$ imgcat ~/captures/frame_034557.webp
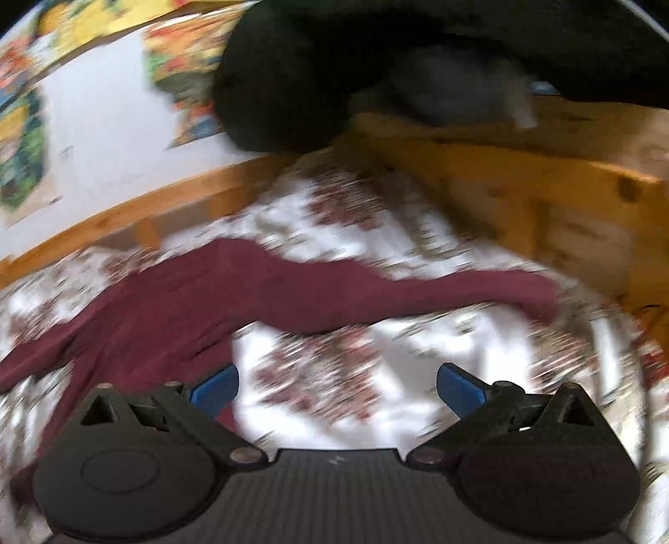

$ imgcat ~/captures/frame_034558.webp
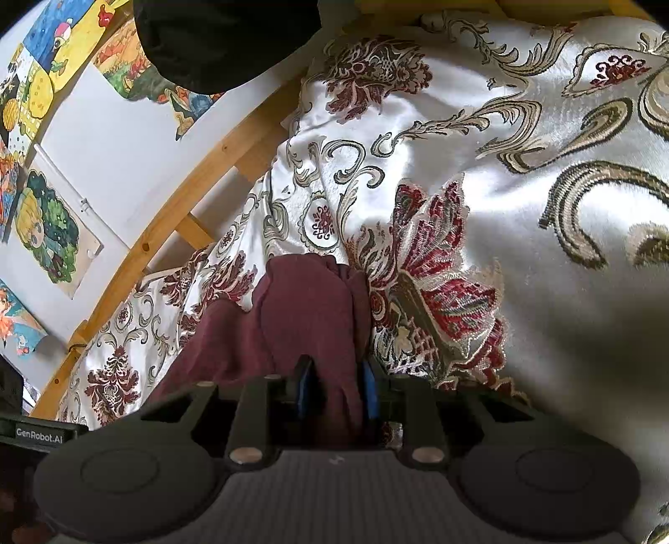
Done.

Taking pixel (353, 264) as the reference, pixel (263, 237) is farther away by 12.8 centimetres.
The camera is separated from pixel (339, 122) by 30.5 centimetres.
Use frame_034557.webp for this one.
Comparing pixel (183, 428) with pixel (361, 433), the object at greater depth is pixel (361, 433).
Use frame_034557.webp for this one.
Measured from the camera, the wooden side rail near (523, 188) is 29.8 centimetres away.
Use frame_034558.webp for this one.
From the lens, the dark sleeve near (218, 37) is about 24.1 centimetres away.
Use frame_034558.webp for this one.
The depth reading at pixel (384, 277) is 17.5 centimetres.
